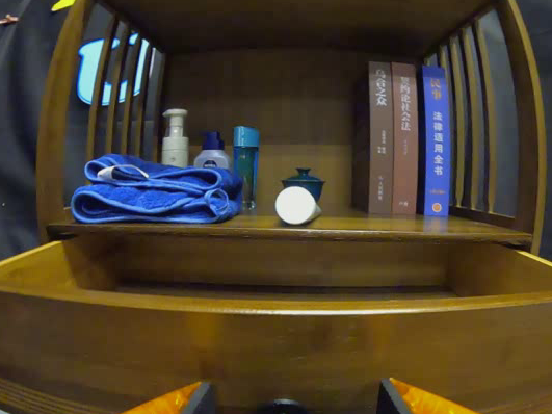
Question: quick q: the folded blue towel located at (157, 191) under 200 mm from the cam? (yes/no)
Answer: No.

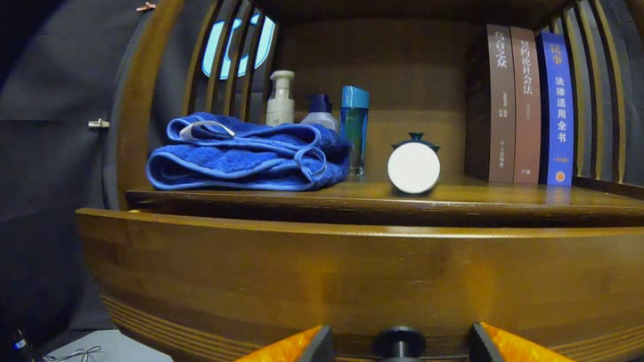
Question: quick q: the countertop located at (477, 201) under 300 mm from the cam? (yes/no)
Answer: Yes.

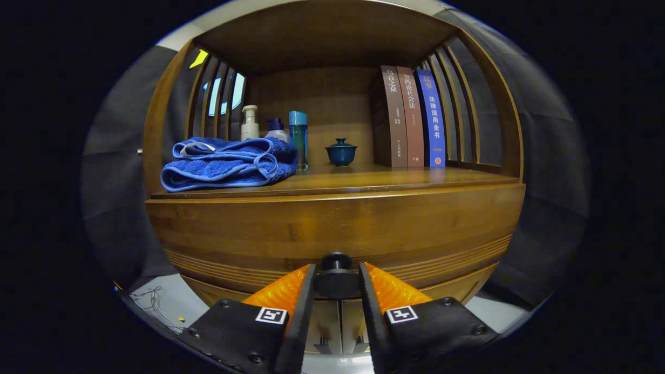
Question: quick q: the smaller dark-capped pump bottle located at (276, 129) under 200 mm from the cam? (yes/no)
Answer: No.

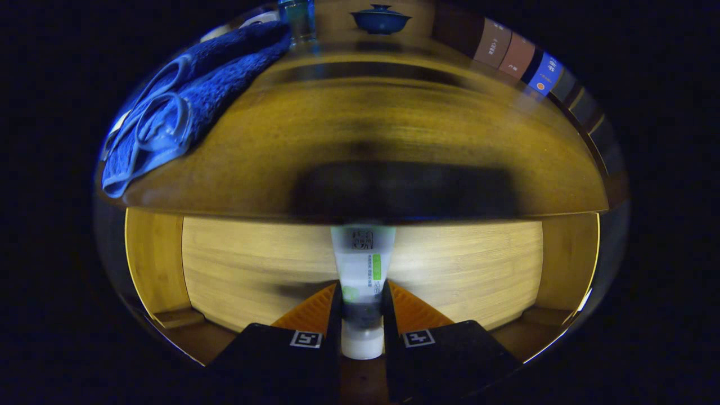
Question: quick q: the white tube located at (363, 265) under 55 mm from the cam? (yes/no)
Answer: No.

